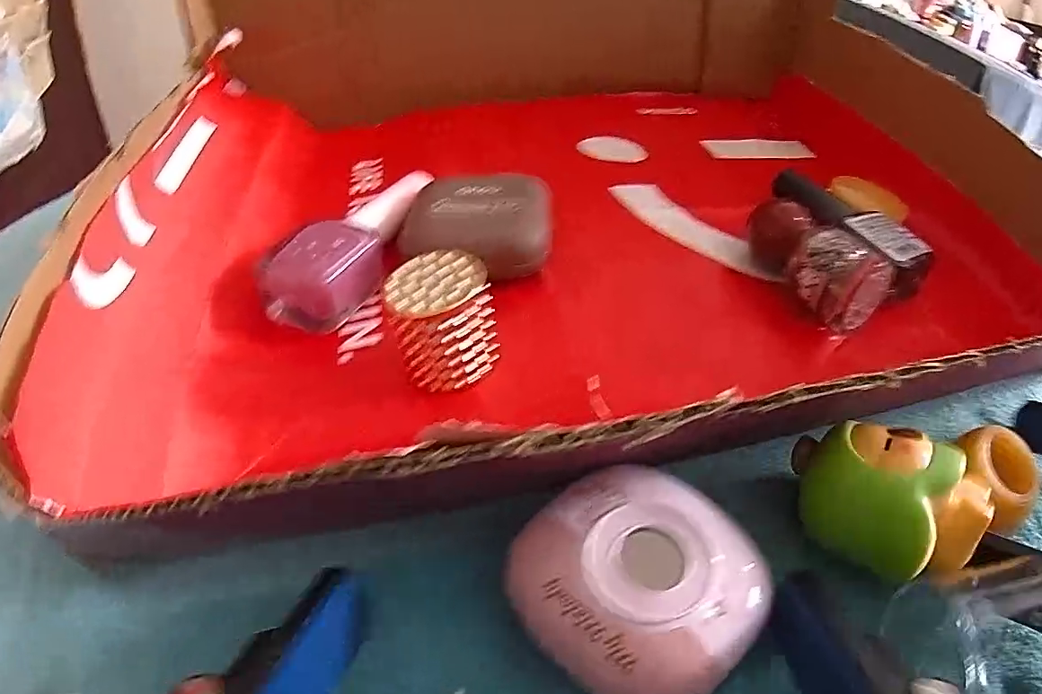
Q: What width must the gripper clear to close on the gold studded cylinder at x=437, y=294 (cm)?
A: 2.6 centimetres.
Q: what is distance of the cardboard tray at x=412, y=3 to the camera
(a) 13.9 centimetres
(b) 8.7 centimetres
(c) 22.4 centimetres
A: c
